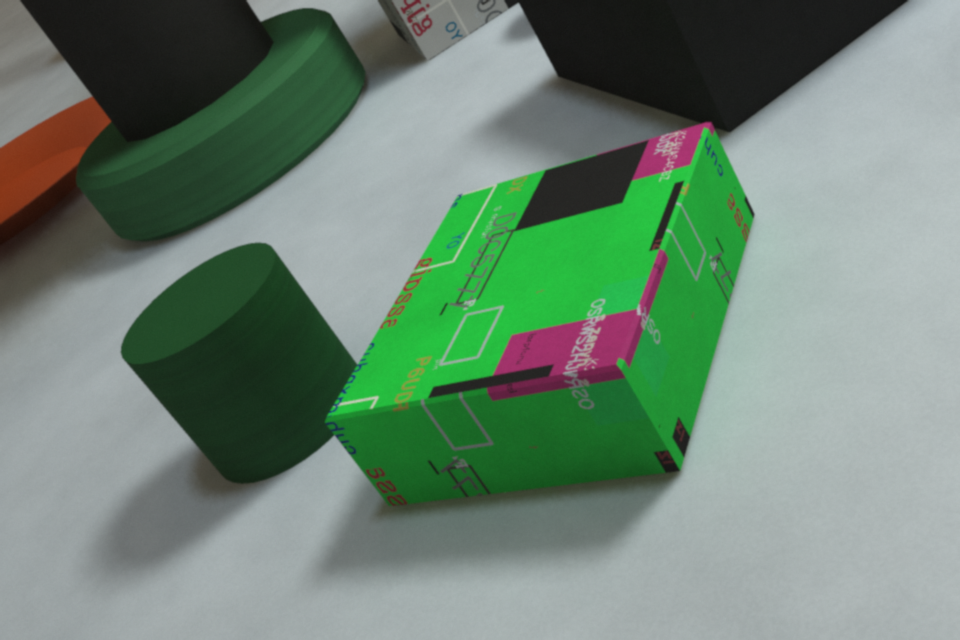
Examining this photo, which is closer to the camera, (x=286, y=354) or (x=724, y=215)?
(x=724, y=215)

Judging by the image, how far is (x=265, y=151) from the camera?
483 mm

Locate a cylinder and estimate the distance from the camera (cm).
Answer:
(242,362), 29.2 cm

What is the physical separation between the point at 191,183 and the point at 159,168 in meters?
0.014

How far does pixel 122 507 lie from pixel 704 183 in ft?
0.603

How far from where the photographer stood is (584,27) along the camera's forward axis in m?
0.370

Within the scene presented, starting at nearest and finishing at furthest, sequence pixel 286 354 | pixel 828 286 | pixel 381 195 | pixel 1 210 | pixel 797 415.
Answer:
pixel 797 415 → pixel 828 286 → pixel 286 354 → pixel 381 195 → pixel 1 210

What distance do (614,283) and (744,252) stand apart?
0.172 feet

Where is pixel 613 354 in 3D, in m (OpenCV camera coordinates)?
(0.024, 0.006, 0.222)

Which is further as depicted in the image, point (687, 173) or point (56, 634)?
point (56, 634)

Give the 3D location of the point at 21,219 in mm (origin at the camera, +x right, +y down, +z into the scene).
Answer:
(-238, -52, 629)

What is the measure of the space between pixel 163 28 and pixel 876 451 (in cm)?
36.0

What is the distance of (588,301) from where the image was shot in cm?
24.1

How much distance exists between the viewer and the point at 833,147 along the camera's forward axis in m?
0.296

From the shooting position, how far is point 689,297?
0.249m

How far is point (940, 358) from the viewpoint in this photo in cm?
22.0

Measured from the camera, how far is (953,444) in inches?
7.99

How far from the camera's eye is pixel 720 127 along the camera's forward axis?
0.330m
